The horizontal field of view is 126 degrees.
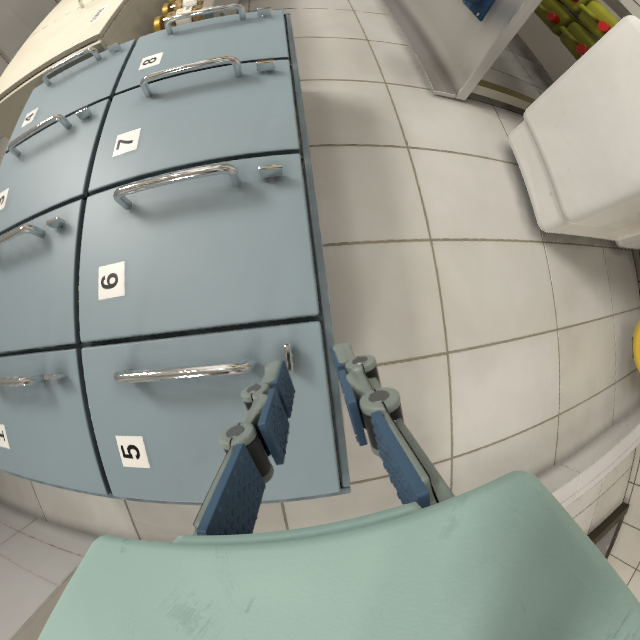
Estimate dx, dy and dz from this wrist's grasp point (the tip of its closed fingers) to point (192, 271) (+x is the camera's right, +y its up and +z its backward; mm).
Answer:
(-131, 88, -118)

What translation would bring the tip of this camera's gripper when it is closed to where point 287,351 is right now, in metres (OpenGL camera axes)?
(-0.026, 0.008, -0.101)

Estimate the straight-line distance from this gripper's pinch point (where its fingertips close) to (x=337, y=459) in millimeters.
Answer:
203

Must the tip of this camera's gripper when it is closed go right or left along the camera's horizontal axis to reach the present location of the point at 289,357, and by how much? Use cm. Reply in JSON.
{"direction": "left", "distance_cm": 2.4}

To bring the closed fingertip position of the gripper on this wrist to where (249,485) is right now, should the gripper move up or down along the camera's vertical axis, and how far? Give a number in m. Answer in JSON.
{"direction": "down", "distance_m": 0.024}

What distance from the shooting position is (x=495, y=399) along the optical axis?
1.895 ft

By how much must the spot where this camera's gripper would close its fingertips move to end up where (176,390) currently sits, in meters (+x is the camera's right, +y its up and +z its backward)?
(-0.147, -0.037, -0.109)

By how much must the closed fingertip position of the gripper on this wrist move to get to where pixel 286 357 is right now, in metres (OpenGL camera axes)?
(-0.027, 0.002, -0.101)

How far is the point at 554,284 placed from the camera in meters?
0.617

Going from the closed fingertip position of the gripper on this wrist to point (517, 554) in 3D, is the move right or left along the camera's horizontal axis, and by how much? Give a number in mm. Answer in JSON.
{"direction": "right", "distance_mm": 30}

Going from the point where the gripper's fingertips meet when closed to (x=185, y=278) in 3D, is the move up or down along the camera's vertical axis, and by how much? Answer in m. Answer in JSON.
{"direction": "up", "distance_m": 0.081}

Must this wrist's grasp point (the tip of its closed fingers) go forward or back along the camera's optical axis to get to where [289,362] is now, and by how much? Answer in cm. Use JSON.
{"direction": "forward", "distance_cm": 10.1}

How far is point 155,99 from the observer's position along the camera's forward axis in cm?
29.1

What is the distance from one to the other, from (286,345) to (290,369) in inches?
0.89

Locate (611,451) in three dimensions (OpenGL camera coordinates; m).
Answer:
(0.916, -0.413, -0.511)

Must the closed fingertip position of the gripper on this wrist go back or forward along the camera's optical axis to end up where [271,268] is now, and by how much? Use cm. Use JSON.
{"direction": "forward", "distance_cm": 12.6}

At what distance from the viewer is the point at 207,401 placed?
0.913 feet

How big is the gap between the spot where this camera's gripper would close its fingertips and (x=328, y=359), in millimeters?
142
